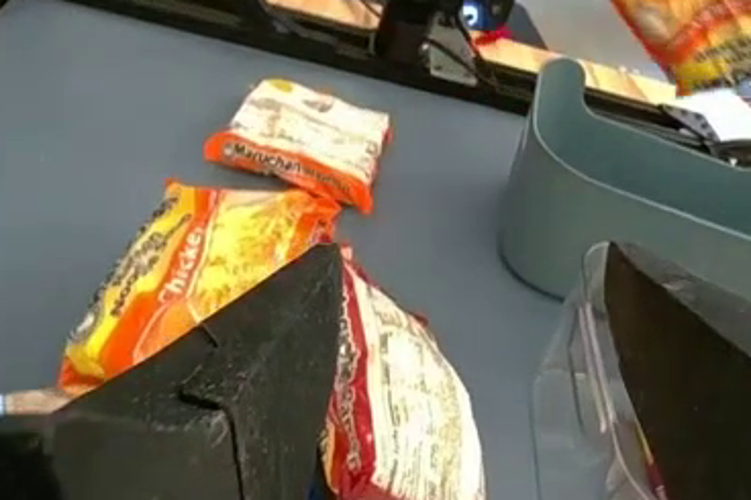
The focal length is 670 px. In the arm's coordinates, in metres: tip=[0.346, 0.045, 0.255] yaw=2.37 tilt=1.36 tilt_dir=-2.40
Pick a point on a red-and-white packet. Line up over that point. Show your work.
Red-and-white packet: pixel (398, 394)
Going straight down, the gripper lands: below the picture
Offset right in the picture ≈ 0.024 m
Offset up in the picture ≈ 0.115 m
Picture right, in the arm's axes = (cos(yaw), sin(yaw)) = (cos(2.37), sin(2.37)) = (-0.717, 0.697)
Picture up, in the arm's axes = (-sin(yaw), cos(yaw)) = (-0.697, -0.717)
Move = offset right × picture right + offset up × picture up = 0.024 × (-0.717, 0.697) + 0.115 × (-0.697, -0.717) = (-0.097, -0.066) m
Target = tip + move = (0.346, 0.045) + (-0.097, -0.066) = (0.249, -0.021) m
Length of the move = √((-0.097)² + (-0.066)²) = 0.117 m
Lined up already (within 0.02 m)? 0.117 ≥ 0.02, so no
